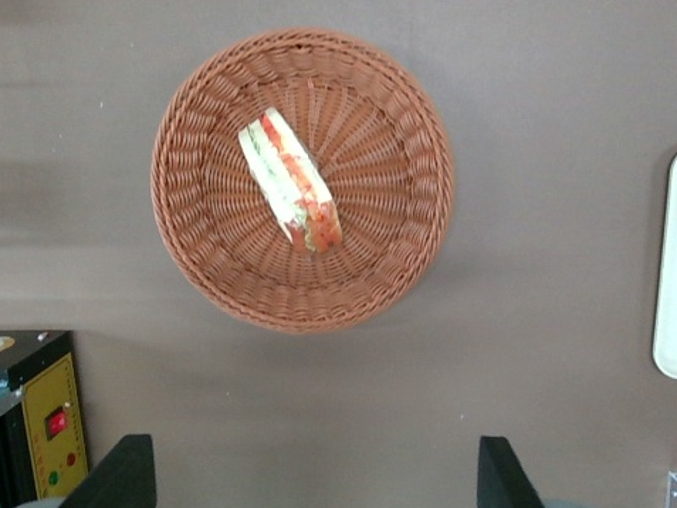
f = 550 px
horizontal and vertical end effector correction for the sandwich	left 5 cm; up 7 cm
end effector to the sandwich axial	34 cm
